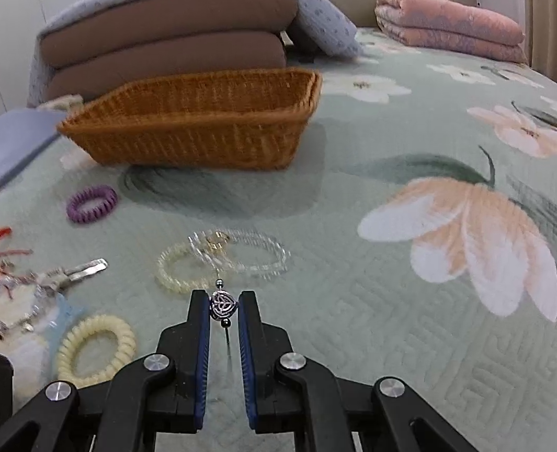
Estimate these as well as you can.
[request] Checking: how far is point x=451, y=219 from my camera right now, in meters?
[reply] 0.234
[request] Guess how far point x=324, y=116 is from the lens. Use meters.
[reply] 0.407
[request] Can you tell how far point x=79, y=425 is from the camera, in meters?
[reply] 0.055
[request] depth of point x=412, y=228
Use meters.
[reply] 0.229
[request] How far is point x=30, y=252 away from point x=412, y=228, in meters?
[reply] 0.322
